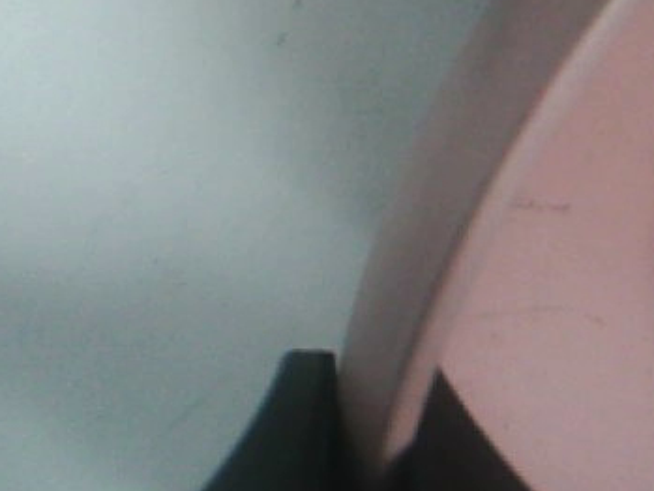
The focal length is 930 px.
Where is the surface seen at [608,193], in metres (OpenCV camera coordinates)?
(0.036, -0.007, 0.120)

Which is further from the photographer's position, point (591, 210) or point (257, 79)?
point (257, 79)

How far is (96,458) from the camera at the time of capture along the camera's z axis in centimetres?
25.5

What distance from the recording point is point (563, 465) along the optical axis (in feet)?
0.445

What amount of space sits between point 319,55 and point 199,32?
1.31 inches

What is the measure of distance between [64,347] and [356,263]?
83 mm

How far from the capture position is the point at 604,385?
5.28 inches

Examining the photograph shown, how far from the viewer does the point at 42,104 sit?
211 millimetres

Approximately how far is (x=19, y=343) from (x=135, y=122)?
6.1cm

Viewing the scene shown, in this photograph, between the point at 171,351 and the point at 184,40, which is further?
the point at 171,351

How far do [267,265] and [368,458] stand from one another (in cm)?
16.2

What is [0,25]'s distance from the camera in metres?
0.200

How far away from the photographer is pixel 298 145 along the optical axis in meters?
0.246

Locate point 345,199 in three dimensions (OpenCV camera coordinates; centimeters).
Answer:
(0.5, -1.3, 26.0)

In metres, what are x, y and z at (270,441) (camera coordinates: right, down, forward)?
(-0.005, 0.019, 0.093)

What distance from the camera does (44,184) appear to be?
219mm

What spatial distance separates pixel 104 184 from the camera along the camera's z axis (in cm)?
22.5

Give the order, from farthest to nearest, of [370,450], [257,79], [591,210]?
[257,79]
[591,210]
[370,450]

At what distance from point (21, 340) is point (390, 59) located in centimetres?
11.8

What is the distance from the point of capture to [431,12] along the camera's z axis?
249mm

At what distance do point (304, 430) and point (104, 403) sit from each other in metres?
0.166

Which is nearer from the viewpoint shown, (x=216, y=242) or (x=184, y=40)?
(x=184, y=40)

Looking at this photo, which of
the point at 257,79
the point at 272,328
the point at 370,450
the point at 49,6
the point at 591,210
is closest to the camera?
the point at 370,450
